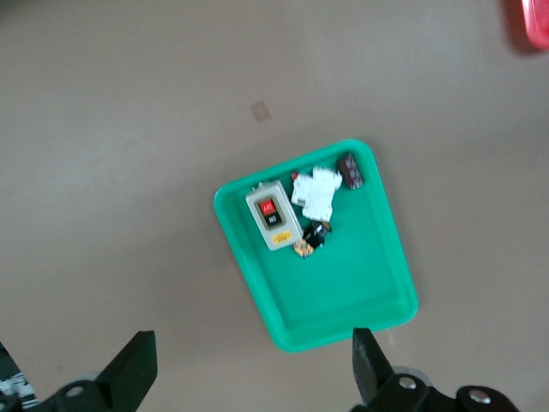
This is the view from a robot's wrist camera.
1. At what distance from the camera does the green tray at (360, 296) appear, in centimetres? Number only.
59.0
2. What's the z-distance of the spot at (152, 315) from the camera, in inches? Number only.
25.2
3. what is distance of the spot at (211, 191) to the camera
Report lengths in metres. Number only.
0.559
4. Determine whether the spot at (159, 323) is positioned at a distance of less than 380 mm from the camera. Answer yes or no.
No
